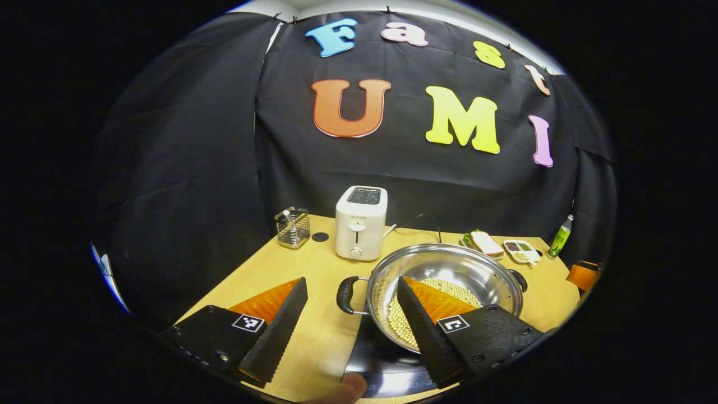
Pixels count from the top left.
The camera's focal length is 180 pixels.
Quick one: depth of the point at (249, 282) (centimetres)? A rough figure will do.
30 cm.
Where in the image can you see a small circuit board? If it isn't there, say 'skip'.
skip
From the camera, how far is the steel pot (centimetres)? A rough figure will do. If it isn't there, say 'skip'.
29 cm.
